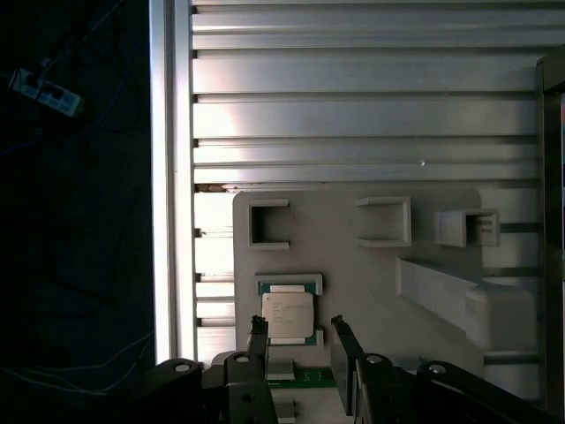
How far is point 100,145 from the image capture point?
1.143 m

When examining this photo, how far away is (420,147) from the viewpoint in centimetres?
31.0

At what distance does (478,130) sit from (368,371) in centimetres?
28.2

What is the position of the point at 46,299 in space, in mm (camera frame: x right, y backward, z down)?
(-774, -1143, 268)

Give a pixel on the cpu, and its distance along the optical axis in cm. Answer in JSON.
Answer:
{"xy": [288, 315], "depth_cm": 28.8}

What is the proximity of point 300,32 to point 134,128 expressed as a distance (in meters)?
0.981

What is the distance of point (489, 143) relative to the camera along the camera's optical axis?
1.018ft

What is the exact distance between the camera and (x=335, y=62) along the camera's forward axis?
0.310m

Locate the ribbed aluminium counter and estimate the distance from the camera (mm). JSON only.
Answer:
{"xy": [354, 115], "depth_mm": 310}

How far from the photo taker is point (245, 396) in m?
0.086

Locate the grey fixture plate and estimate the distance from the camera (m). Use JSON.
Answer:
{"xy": [371, 291], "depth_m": 0.304}

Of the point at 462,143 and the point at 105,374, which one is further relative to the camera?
the point at 105,374

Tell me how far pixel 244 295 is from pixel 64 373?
1.176 meters

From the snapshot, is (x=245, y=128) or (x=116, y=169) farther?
(x=116, y=169)

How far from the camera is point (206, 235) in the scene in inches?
12.32

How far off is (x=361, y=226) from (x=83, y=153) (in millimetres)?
1127

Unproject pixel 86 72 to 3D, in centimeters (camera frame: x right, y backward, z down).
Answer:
(-64.4, -114.5, -48.2)

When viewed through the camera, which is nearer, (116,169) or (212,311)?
(212,311)

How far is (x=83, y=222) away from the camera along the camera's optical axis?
1.141 m

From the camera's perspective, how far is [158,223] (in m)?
0.309
